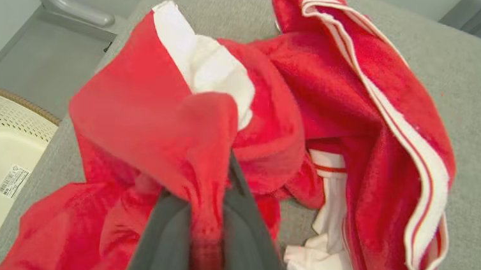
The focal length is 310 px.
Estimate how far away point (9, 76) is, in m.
0.672
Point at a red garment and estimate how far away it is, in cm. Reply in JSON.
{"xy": [342, 99], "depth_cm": 17.7}
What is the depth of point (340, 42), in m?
0.177
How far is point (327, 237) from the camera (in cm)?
21.6
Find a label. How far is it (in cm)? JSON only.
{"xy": [16, 176], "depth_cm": 63.4}
